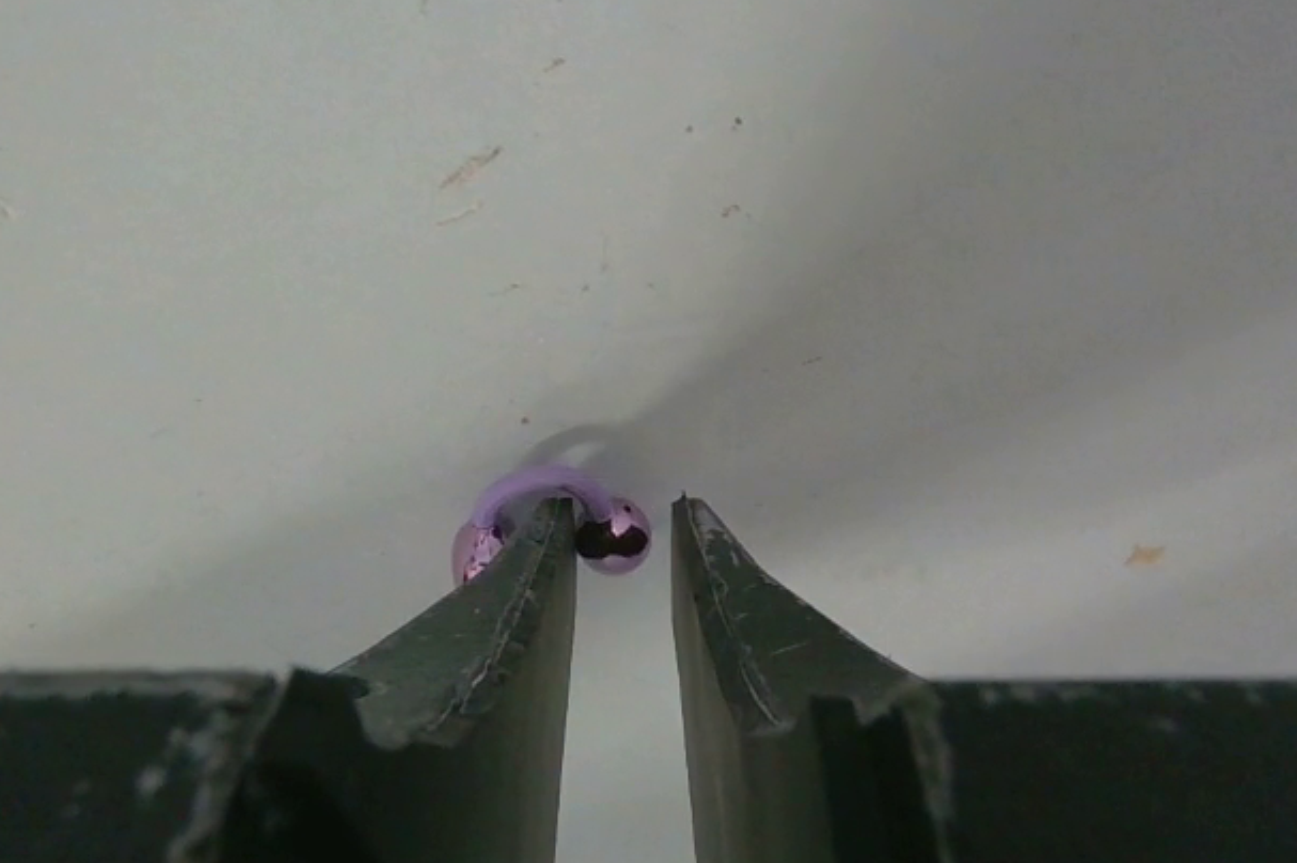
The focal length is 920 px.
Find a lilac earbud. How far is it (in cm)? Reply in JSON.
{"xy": [614, 526], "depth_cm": 15.6}
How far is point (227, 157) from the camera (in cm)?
11.8
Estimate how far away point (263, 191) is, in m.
0.12
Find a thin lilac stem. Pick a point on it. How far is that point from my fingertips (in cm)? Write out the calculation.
Where the fingertips would meet: pixel (622, 519), depth ≈ 14.9 cm
Thin lilac stem: pixel (552, 479), depth ≈ 15.1 cm
Forward = object depth - fingertip depth = 15.1 - 14.9 = 0.2 cm
Right of the fingertips ≈ -1.1 cm
Down from the fingertips ≈ -0.6 cm
Total distance = √(forward² + right² + down²) = √(0.2² + (-1.1)² + (-0.6)²) = 1.3 cm
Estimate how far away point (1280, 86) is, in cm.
14.8
